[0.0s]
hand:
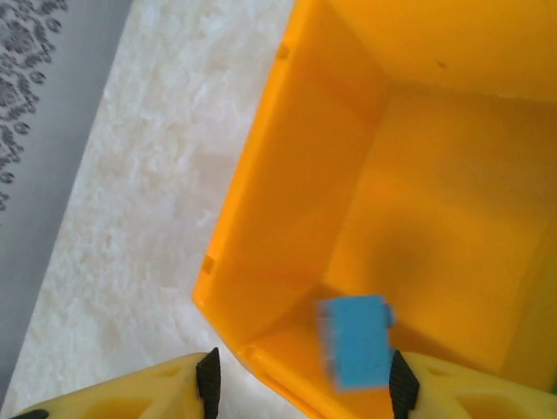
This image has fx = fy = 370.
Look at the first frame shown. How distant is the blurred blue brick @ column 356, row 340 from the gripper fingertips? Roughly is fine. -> 5 cm
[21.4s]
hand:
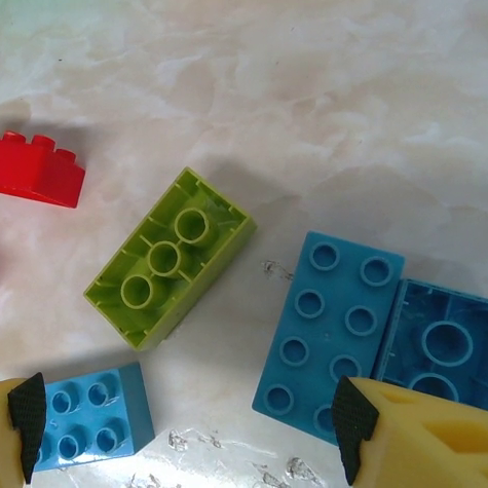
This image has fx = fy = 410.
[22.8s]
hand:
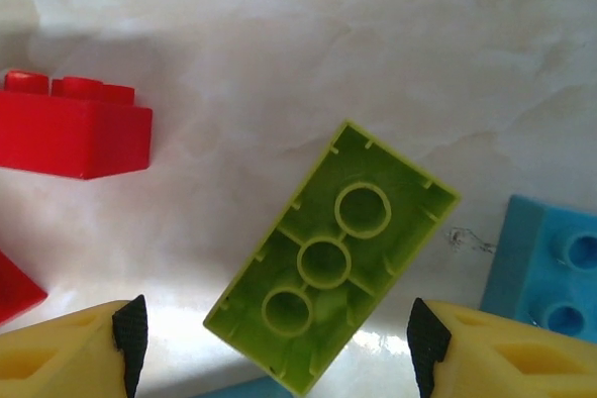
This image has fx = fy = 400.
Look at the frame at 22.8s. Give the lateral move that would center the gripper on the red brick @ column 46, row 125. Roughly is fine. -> Left 5 cm
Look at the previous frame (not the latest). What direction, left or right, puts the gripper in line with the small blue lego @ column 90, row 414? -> Left
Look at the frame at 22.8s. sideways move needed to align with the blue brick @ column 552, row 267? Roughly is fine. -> Right 6 cm
